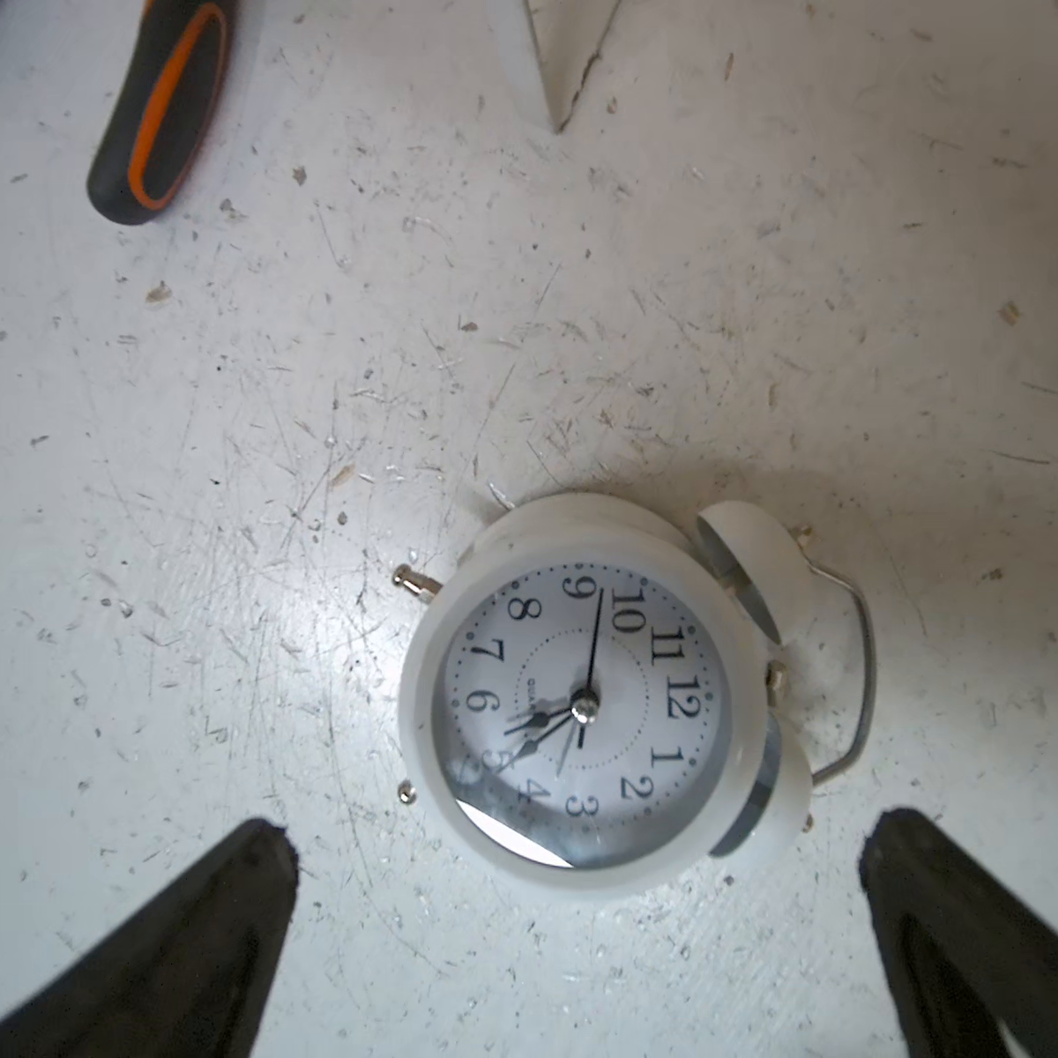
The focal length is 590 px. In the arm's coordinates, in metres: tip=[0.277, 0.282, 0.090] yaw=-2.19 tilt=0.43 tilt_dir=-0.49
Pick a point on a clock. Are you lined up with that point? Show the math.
Clock: at (604, 758)
Going straight down, the gripper lands at: (582, 742)
Offset right in the picture ≈ 0.005 m
Offset up in the picture ≈ -0.004 m
Picture right, in the arm's axes = (cos(yaw), sin(yaw)) = (cos(-2.19), sin(-2.19)) = (-0.580, -0.814)
Picture up, in the arm's axes = (-sin(yaw), cos(yaw)) = (0.814, -0.580)
Move = offset right × picture right + offset up × picture up = 0.005 × (-0.580, -0.814) + (-0.004) × (0.814, -0.580) = (-0.006, -0.002) m
Target = tip + move = (0.277, 0.282) + (-0.006, -0.002) = (0.271, 0.280) m
Length of the move = √((-0.006)² + (-0.002)²) = 0.006 m
Lined up (within 0.02 m)? 0.006 < 0.02, so yes
